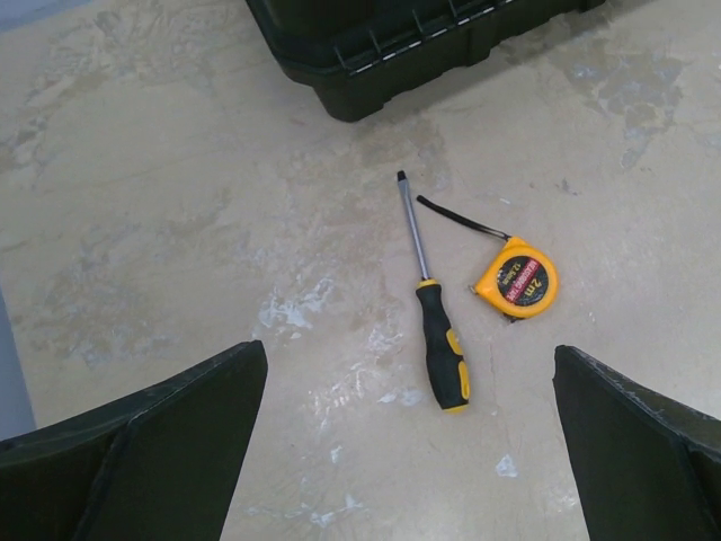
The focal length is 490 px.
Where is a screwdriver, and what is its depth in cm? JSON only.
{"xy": [447, 371], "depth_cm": 36.2}
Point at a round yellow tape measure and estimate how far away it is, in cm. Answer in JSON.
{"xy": [516, 286], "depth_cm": 37.9}
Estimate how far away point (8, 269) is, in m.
0.408
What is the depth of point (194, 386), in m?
0.103
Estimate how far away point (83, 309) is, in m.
0.402
